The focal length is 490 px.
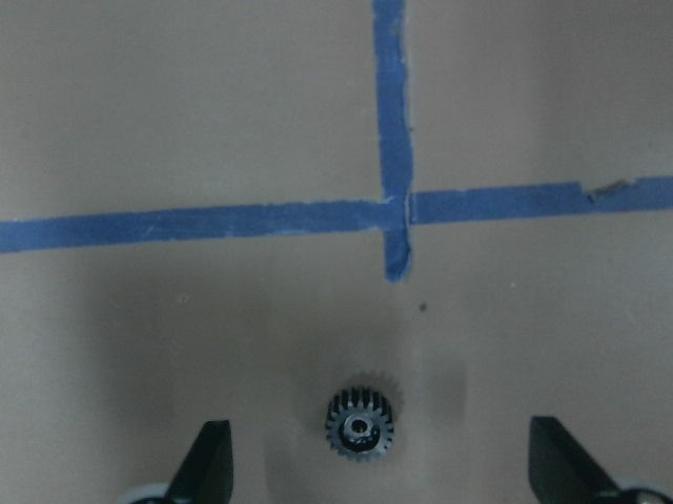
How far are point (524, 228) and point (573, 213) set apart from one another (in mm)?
17

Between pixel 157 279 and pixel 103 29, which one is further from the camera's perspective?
pixel 157 279

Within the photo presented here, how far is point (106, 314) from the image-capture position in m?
0.169

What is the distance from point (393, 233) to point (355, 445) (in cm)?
7.9

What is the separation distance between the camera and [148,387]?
0.579 ft

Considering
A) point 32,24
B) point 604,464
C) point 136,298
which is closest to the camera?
point 32,24

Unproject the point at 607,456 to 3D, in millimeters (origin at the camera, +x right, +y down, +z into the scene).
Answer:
(101, 78, 188)

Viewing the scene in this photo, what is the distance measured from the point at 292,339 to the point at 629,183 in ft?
0.404

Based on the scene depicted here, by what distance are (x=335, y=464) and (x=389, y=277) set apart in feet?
0.254

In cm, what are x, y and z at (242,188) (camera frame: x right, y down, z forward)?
(-3.3, -2.1, 15.7)

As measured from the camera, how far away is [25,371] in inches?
6.85

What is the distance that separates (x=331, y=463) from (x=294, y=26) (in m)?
0.153

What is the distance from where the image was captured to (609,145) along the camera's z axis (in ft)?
0.510

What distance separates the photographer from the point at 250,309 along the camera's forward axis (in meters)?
0.169

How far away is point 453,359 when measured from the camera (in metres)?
0.176

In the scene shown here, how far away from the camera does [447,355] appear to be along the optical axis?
17.5 cm

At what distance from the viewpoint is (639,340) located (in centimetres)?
17.5

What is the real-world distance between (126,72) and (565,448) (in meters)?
0.158

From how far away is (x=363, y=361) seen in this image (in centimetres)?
17.5

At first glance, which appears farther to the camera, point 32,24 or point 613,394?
point 613,394

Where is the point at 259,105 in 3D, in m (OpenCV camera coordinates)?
(-0.026, -0.045, 0.150)

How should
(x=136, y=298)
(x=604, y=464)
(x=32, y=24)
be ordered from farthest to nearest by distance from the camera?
(x=604, y=464) → (x=136, y=298) → (x=32, y=24)
